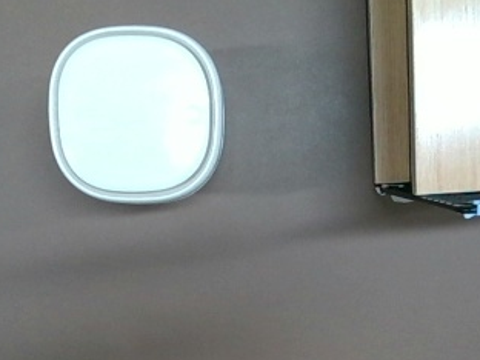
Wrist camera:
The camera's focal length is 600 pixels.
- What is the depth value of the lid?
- 0.444 metres
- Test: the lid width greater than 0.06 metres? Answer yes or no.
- yes
